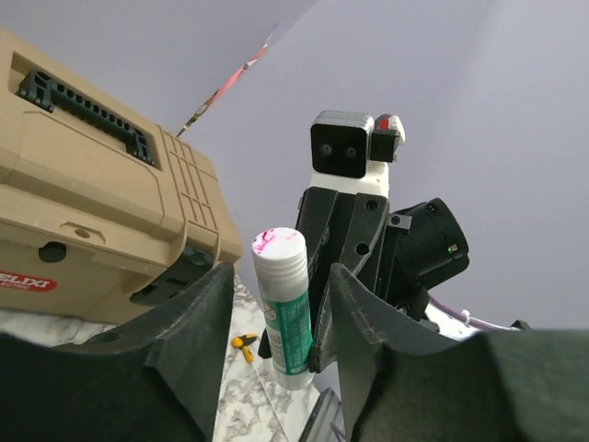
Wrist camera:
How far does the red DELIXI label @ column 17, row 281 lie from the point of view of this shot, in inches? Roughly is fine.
Roughly 15in from the viewpoint.

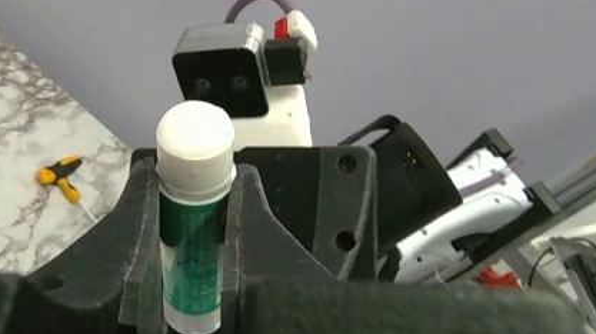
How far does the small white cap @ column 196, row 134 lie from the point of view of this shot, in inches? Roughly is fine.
Roughly 5in from the viewpoint.

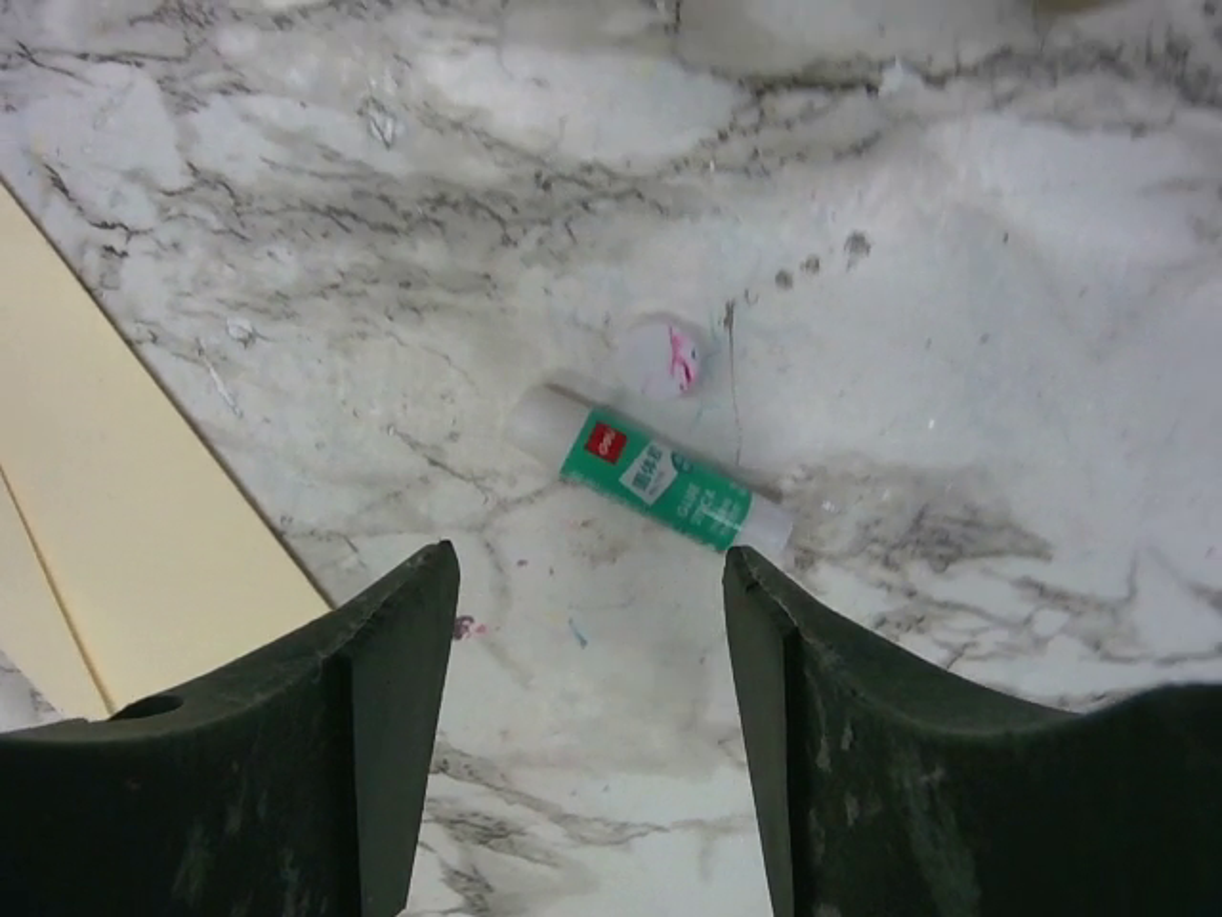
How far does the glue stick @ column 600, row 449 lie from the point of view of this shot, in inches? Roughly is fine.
Roughly 8in from the viewpoint.

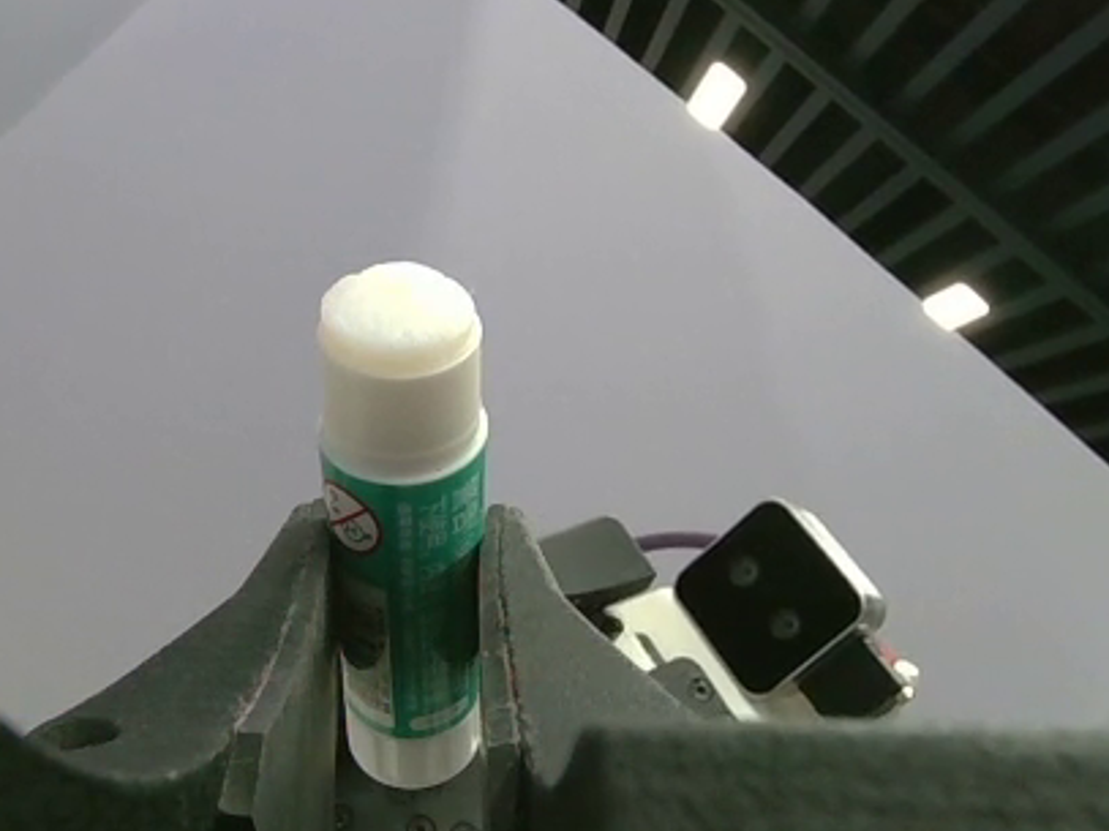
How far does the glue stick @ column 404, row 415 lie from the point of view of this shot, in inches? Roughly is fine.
Roughly 5in from the viewpoint.

